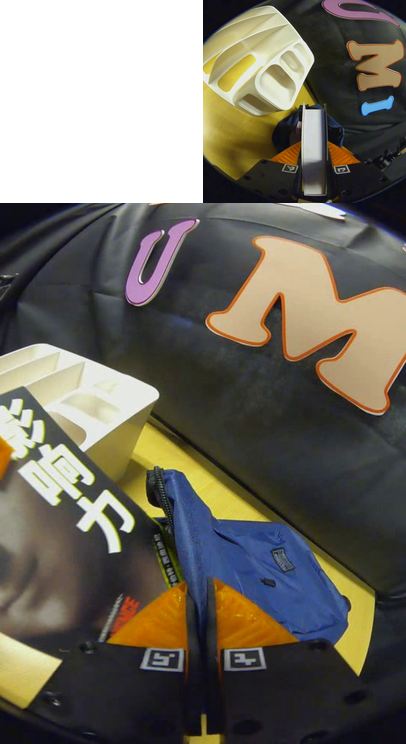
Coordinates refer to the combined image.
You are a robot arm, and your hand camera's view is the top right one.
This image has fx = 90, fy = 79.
depth of pixel <241, 124> - 0.211 meters
depth reading for pixel <376, 87> - 0.405 meters
larger camera distance the white bookshelf located at <254, 59> or the book located at <313, 152> - the white bookshelf
pixel <351, 62> z distance from camera - 0.350 meters
pixel <322, 35> z-depth - 0.287 meters
spatial distance the white bookshelf located at <254, 59> to pixel <324, 91> - 0.453 meters
